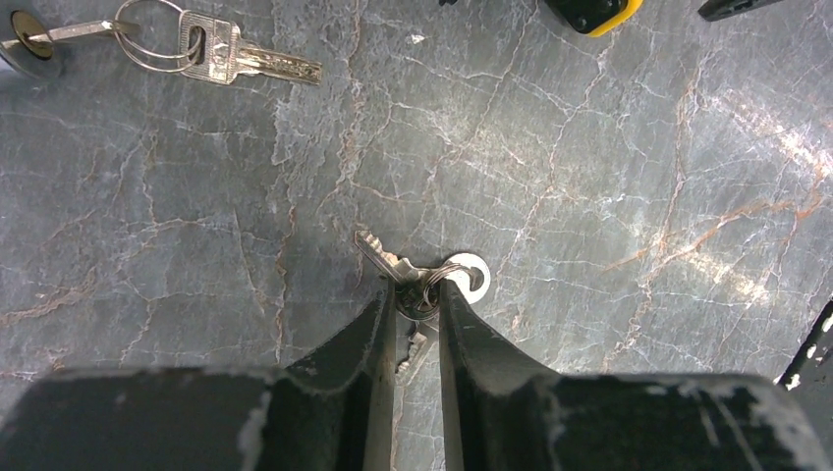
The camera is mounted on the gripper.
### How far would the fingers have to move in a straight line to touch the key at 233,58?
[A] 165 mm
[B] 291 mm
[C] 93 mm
[C] 93 mm

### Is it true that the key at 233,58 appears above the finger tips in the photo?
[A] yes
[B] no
[A] yes

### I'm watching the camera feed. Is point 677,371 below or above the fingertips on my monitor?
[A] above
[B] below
[B] below

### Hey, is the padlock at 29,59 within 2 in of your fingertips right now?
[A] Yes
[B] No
[B] No

